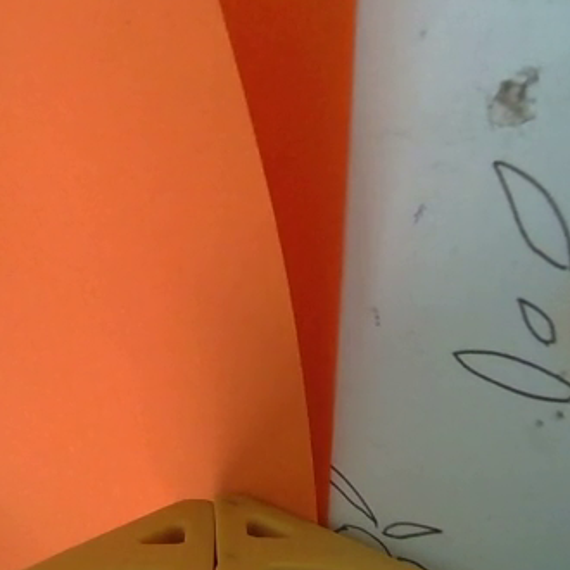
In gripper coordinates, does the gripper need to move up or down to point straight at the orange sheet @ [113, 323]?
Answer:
up
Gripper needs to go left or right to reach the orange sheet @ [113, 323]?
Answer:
left
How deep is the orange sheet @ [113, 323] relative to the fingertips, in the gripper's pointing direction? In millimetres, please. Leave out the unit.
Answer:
17
